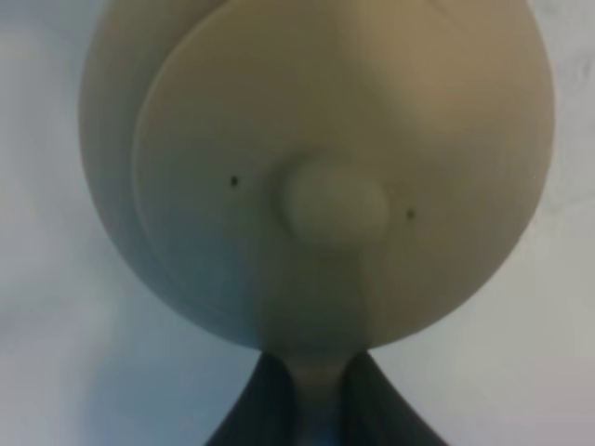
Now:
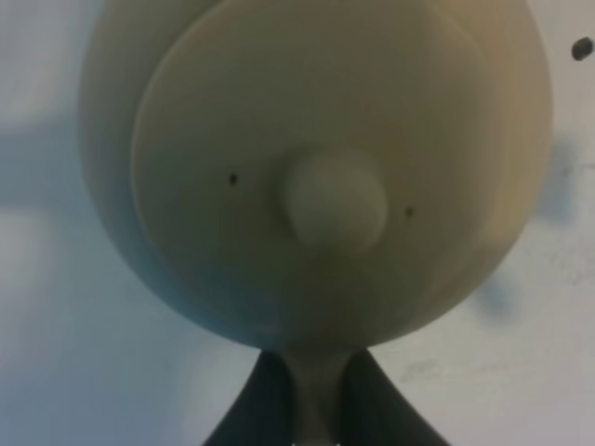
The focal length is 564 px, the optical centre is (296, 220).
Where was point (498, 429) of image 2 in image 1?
[464, 320]
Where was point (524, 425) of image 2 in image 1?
[479, 312]
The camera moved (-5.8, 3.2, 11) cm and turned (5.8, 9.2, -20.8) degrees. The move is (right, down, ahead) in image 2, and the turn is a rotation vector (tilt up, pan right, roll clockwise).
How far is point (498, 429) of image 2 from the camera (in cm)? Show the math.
In image 1: (464, 320)
Lens distortion: small
Corrected for the turn = (464, 320) rotated by (-5.8, -9.2, 20.8) degrees = (318, 413)
Shift in x = 318 - 498 = -180 px
Pixels from centre = 318 - 296 = 22 px
Depth = (focal length * move right - pixels from centre * move ahead) / shift = (564 * (-5.8) - 22 * 11) / (-180) = (-3271.2 - 242) / (-180) = -3513.2 / (-180) = 19.5 cm
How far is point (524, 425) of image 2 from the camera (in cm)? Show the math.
In image 1: (479, 312)
Lens distortion: small
Corrected for the turn = (479, 312) rotated by (-5.8, -9.2, 20.8) degrees = (335, 410)
Shift in x = 335 - 524 = -189 px
Pixels from centre = 335 - 296 = 39 px
Depth = (focal length * move right - pixels from centre * move ahead) / shift = (564 * (-5.8) - 39 * 11) / (-189) = (-3271.2 - 429) / (-189) = -3700.2 / (-189) = 19.6 cm
